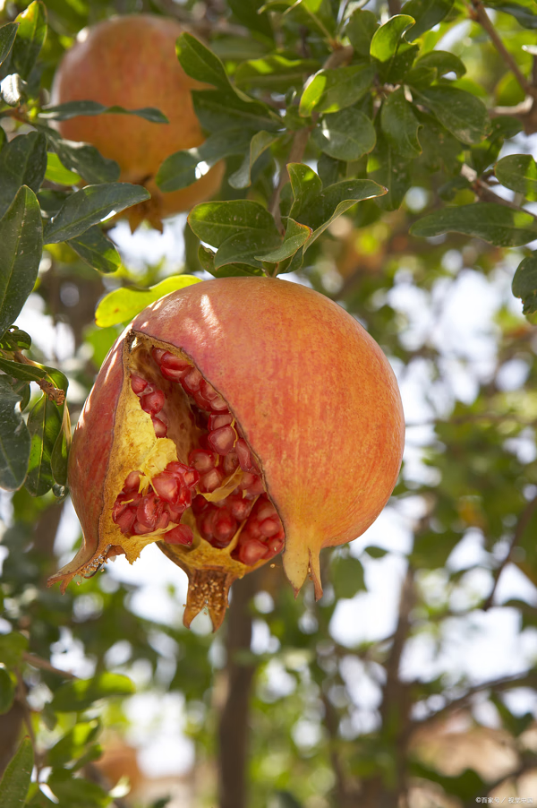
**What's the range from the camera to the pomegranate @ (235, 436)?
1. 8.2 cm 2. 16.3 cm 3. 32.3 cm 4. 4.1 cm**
3

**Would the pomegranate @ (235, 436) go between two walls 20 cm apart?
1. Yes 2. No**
1

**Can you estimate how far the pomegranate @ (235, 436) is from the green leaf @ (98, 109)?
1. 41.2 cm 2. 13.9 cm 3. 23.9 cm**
2

